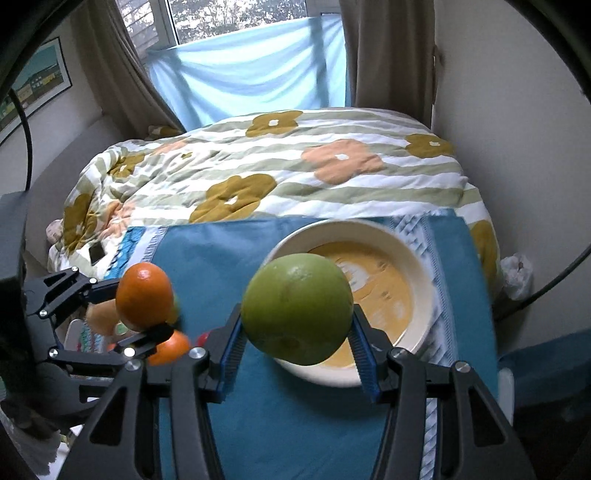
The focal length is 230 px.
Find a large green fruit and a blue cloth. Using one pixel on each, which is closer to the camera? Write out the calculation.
Large green fruit: pixel (298, 300), depth ≈ 8.6 cm
Blue cloth: pixel (292, 64), depth ≈ 103.7 cm
Depths: 8.6 < 103.7
Answer: large green fruit
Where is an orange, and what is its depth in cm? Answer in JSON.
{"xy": [144, 297], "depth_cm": 13.5}
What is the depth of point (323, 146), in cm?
80.6
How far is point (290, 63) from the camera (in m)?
1.035
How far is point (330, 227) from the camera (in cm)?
29.4
